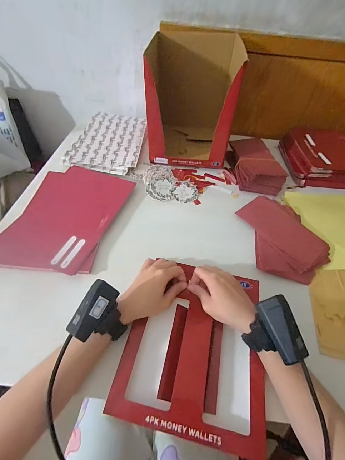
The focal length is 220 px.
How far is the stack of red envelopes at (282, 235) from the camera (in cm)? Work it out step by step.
Edge pixels: (236, 211), (310, 282)
Physical size ~ 21.4 cm
Apparent size = sqrt((310 - 236)**2 + (282 - 211)**2) = 103 px
Distance from the camera = focal length * physical size / apparent size = 220 * 21.4 / 103 = 45.7 cm
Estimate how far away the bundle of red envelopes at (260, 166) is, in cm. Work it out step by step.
Edge pixels: (232, 171), (286, 171)
Physical size ~ 14.3 cm
Apparent size = 286 - 232 = 54 px
Distance from the camera = focal length * physical size / apparent size = 220 * 14.3 / 54 = 58.3 cm
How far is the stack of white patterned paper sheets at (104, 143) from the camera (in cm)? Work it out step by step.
Edge pixels: (64, 152), (137, 165)
Physical size ~ 21.3 cm
Apparent size = sqrt((137 - 64)**2 + (165 - 152)**2) = 74 px
Distance from the camera = focal length * physical size / apparent size = 220 * 21.3 / 74 = 63.3 cm
